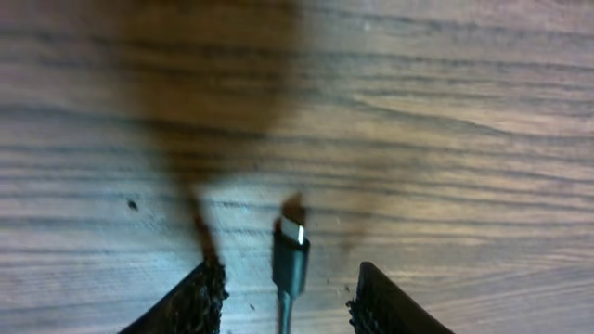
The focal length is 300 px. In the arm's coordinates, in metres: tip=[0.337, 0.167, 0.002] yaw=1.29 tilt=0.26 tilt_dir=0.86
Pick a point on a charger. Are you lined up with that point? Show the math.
Charger: at (290, 250)
Spot straight below the gripper: (290, 265)
Error right in the image ≈ 0.000 m
Error up in the image ≈ 0.006 m
Image right, in the arm's axes = (cos(yaw), sin(yaw)) = (cos(1.29), sin(1.29)) = (0.277, 0.961)
Image up, in the arm's axes = (-sin(yaw), cos(yaw)) = (-0.961, 0.277)
Move = error right × image right + error up × image up = 0.000 × (0.277, 0.961) + 0.006 × (-0.961, 0.277) = (-0.006, 0.002) m
Goal = tip + move = (0.337, 0.167) + (-0.006, 0.002) = (0.331, 0.169) m
Length of the move = √((-0.006)² + 0.002²) = 0.006 m
Lined up (within 0.02 m)? 0.006 < 0.02, so yes
